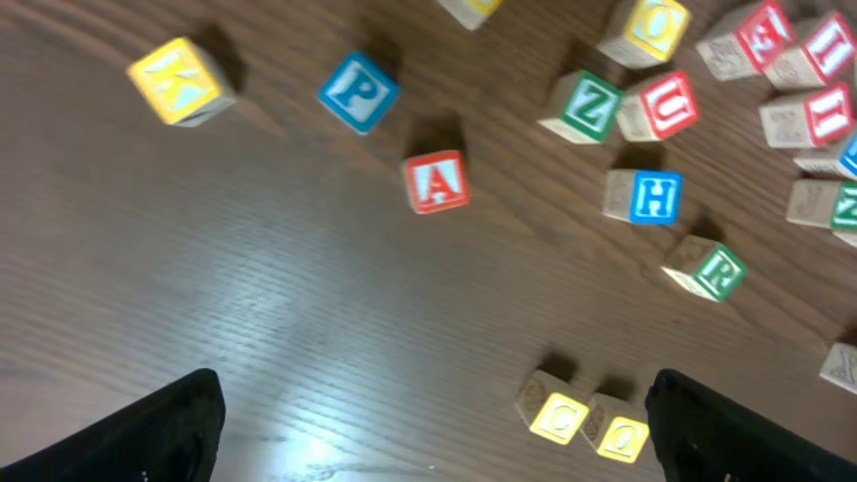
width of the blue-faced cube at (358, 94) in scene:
0.032 m.
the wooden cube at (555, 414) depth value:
0.274 m.
